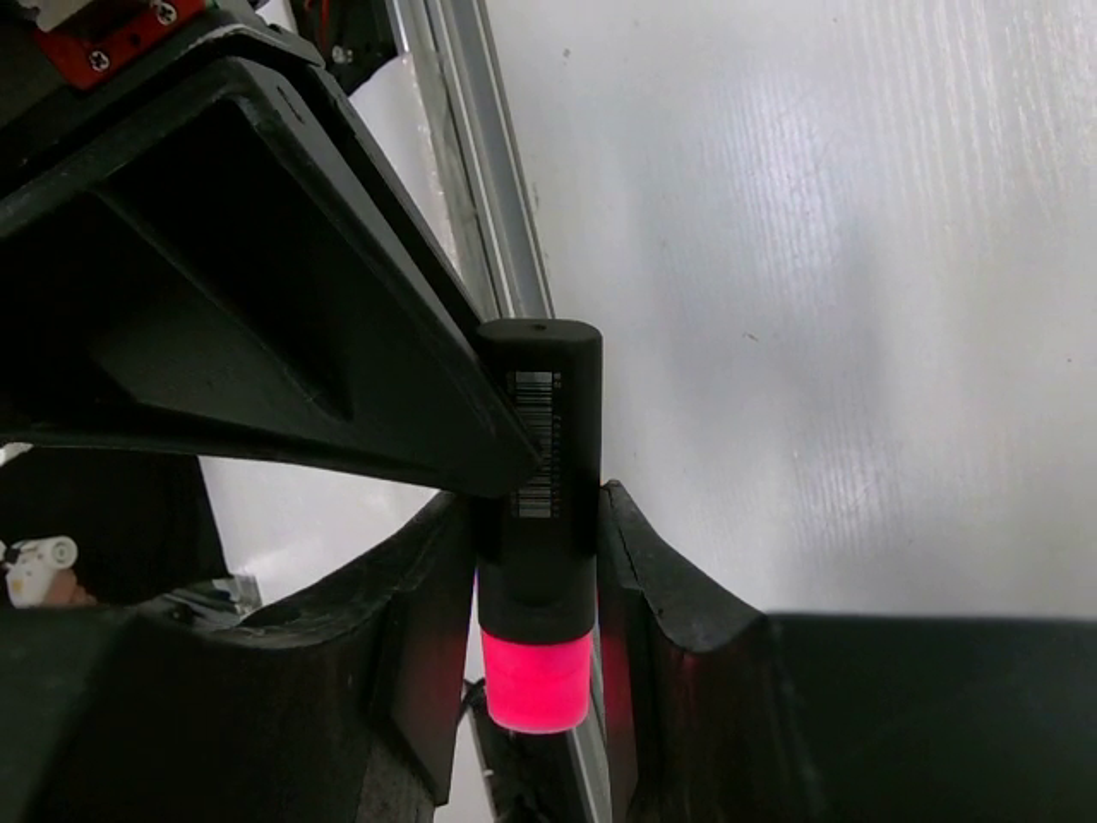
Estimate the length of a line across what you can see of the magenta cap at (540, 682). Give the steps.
Real size: about 2.5 cm
Endpoints: (485, 682), (587, 683)
Size in pixels = sqrt((587 - 485)^2 + (683 - 682)^2) = 102 px
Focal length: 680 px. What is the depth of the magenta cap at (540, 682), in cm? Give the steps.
Depth = focal length * real size / size in pixels = 680 * 2.5 / 102 = 16.7 cm
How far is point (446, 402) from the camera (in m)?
0.11
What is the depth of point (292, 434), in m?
0.11
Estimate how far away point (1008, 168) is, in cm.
20.7
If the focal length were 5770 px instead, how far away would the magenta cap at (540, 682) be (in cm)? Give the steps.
Depth = focal length * real size / size in pixels = 5770 * 2.5 / 102 = 141.4 cm
